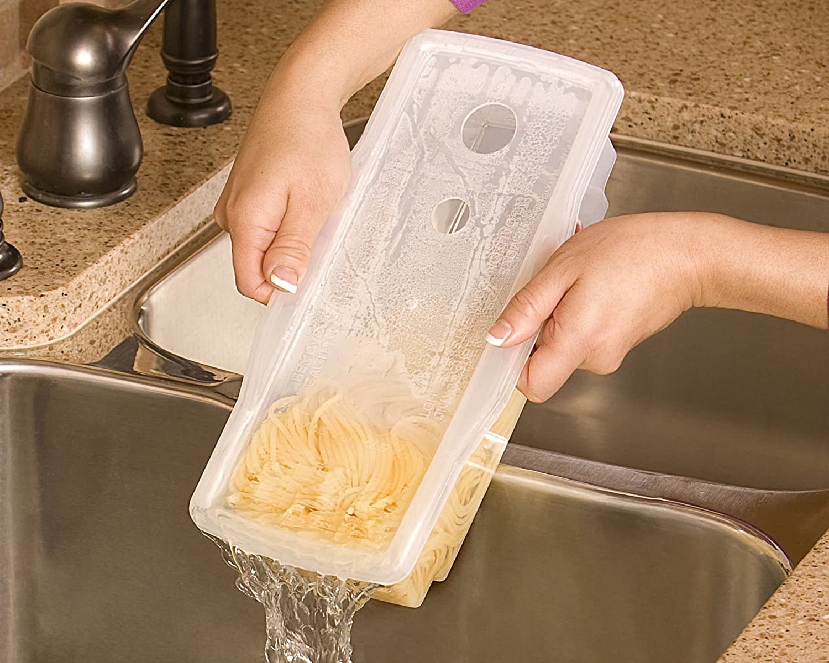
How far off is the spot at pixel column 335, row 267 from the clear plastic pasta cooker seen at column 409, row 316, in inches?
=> 2.0 inches
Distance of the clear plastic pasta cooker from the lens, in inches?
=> 35.8 inches
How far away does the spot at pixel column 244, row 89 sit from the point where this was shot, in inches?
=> 48.3 inches
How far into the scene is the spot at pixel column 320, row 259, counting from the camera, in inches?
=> 36.4 inches
